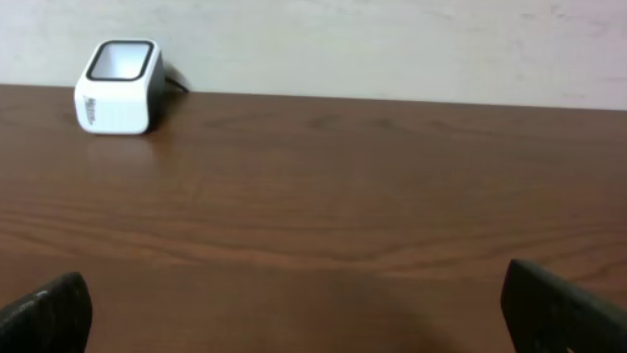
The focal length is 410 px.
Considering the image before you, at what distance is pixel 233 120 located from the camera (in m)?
0.528

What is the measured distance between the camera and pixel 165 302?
28.8 centimetres

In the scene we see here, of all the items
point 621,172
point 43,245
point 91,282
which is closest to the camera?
point 91,282

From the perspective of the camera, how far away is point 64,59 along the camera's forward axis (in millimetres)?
576

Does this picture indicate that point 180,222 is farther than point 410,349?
Yes

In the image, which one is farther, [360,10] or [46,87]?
[46,87]

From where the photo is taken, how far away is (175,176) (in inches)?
16.45

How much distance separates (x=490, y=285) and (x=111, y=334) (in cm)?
27.6

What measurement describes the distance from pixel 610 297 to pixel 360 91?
0.388m

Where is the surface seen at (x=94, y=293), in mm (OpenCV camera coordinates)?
(-161, 86, 290)

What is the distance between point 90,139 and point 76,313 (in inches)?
17.75

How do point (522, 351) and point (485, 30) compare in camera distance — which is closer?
point (522, 351)

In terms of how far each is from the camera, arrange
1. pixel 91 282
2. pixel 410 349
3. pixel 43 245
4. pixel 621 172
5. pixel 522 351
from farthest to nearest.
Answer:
pixel 621 172 → pixel 43 245 → pixel 91 282 → pixel 410 349 → pixel 522 351

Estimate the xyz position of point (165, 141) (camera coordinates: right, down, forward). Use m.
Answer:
(-0.179, -0.042, 0.476)

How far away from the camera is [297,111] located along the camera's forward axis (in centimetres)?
55.9

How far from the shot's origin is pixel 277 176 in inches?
16.84

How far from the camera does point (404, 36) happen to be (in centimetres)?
55.9

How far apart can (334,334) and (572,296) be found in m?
0.220

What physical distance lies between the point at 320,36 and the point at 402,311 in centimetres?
39.5

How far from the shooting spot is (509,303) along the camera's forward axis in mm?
97

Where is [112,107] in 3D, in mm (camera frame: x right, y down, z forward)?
(-237, -81, 459)

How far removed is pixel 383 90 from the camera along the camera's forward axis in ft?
1.975

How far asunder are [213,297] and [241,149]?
21.3 centimetres
